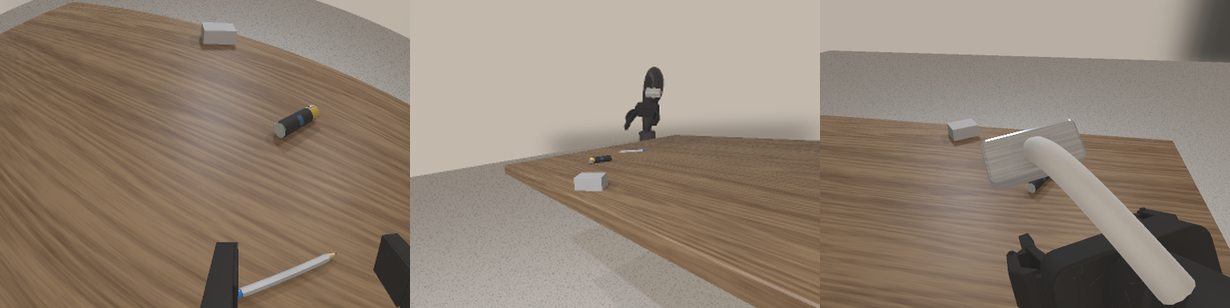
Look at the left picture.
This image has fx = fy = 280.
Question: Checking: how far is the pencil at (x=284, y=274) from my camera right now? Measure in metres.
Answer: 0.176 metres

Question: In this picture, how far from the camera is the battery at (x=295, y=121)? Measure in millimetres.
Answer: 283 millimetres

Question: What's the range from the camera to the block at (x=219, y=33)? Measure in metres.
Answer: 0.436 metres

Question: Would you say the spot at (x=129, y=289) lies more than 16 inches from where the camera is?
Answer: Nope

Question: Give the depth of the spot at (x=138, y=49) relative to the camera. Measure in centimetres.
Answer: 42.3 centimetres

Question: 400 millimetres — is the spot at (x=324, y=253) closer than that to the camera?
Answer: Yep

